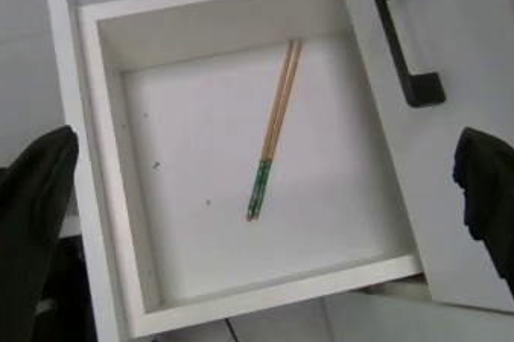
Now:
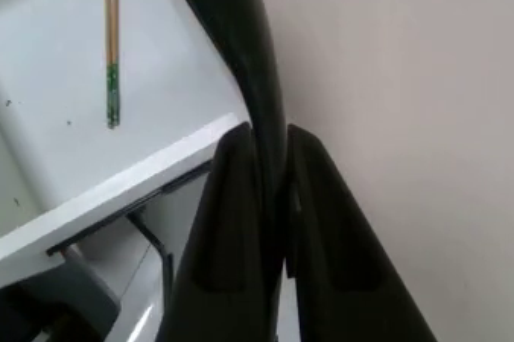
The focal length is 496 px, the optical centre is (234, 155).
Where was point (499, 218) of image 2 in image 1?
out of view
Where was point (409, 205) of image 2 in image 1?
out of view
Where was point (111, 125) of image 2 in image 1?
[250, 218]
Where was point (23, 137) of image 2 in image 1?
[160, 202]
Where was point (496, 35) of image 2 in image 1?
out of view
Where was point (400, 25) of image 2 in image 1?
out of view
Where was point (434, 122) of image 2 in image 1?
out of view
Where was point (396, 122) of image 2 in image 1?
out of view
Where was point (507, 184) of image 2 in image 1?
out of view
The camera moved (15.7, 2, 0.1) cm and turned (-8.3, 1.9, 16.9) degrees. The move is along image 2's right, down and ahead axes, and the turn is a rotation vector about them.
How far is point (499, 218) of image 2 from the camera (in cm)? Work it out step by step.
In image 1: out of view, so can't triangulate
Estimated depth: about 18.9 cm
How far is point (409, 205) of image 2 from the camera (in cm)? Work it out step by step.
In image 1: out of view, so can't triangulate
Estimated depth: about 18.7 cm
